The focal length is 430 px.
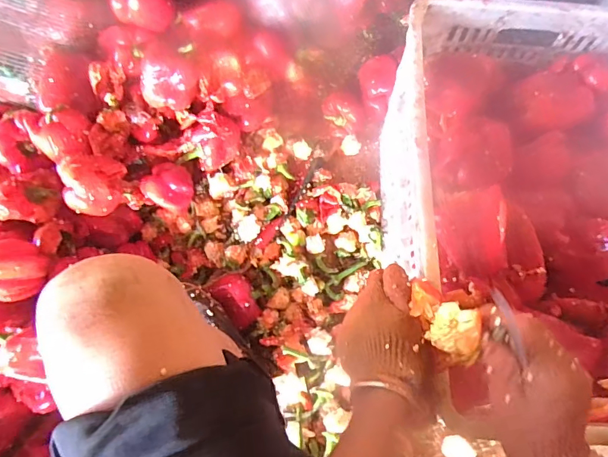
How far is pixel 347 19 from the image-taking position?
0.698m

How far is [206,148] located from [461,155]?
1.329 feet

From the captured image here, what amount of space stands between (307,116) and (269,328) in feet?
1.290

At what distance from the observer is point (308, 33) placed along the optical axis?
764 millimetres

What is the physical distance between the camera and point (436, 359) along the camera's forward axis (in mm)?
377

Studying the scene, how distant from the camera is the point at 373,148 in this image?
776mm

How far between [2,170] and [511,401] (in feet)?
2.759

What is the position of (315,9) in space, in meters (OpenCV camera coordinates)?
(0.020, -0.374, 0.719)

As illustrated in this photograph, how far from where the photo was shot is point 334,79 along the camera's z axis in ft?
2.696

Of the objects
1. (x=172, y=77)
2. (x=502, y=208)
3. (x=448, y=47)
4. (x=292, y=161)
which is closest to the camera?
(x=502, y=208)

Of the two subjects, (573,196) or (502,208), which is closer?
(502,208)

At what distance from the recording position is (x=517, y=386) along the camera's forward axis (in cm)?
31.3

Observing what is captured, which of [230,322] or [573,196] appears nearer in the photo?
[573,196]

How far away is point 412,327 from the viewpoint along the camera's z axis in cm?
37.5

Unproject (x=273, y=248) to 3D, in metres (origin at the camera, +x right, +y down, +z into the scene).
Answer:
(-0.049, 0.031, 0.708)

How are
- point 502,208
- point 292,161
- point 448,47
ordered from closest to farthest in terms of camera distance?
point 502,208 < point 448,47 < point 292,161

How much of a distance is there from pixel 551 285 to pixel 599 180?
0.509ft

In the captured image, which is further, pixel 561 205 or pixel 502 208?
pixel 561 205

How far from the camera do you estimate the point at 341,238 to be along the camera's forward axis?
0.719 metres

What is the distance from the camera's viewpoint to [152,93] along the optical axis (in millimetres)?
691

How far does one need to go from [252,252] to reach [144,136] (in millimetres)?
271

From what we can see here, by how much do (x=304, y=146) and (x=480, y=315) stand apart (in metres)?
0.480

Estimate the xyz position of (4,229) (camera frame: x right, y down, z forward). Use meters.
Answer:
(-0.460, 0.000, 0.699)
